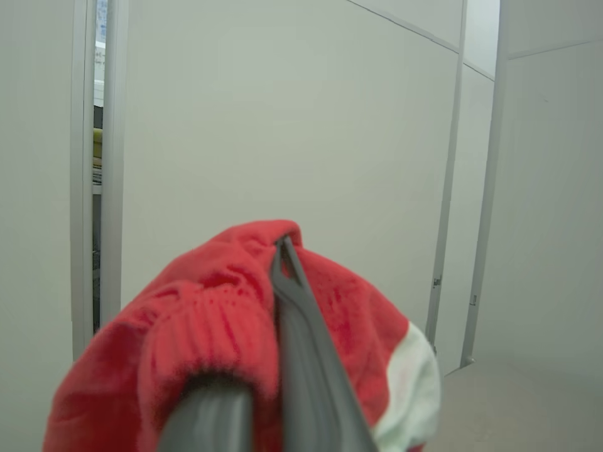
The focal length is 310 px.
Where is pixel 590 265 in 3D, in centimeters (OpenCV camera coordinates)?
(74.3, 10.1, 83.2)

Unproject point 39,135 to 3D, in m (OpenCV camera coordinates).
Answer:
(-0.391, -0.136, 0.412)

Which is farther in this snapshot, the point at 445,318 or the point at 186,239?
the point at 445,318

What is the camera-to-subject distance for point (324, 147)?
729mm

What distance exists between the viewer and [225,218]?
61.6 centimetres

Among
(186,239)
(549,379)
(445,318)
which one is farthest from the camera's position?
(445,318)

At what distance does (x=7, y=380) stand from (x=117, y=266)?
243 mm

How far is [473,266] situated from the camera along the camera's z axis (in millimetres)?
1107

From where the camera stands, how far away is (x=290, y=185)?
2.285ft

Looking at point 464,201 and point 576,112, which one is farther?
point 464,201

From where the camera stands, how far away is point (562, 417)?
623 millimetres

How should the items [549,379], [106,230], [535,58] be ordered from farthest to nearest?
1. [535,58]
2. [549,379]
3. [106,230]

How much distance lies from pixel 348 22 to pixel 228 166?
1.447 ft

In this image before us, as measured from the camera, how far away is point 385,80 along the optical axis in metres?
0.804

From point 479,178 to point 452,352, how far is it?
2.158 ft

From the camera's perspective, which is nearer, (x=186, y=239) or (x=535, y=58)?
(x=186, y=239)

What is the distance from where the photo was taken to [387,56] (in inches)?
31.10

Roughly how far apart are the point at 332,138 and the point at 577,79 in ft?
2.225

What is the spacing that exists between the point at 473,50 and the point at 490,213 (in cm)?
51.3

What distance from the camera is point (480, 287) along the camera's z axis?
3.624ft

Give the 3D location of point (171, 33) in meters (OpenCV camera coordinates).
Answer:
(-0.218, -0.326, 0.488)

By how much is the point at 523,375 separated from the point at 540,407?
143mm

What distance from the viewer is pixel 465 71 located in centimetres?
99.0
